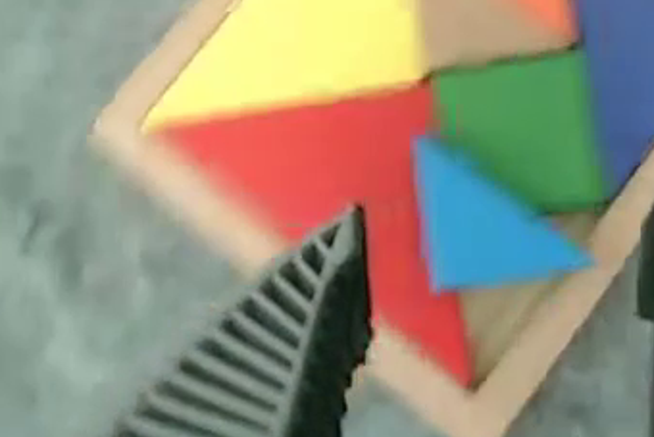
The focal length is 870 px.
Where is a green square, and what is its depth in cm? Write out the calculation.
Location: (518, 114)
Opposite edges: (507, 62), (530, 205)
Size in the image = √((530 − 507)² + (205 − 62)²) = 145 px
Real size ≈ 3.3 cm
Depth = focal length × real size ÷ size in the image = 870 × 3.3 ÷ 145 = 19.8 cm
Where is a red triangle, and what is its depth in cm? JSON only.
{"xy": [299, 162], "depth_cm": 20.4}
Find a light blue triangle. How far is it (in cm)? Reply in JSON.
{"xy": [487, 239], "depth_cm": 19.0}
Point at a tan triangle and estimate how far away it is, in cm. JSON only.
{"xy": [470, 25], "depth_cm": 20.5}
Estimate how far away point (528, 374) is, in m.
0.19
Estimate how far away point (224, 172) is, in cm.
20.5
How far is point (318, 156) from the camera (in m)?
0.20
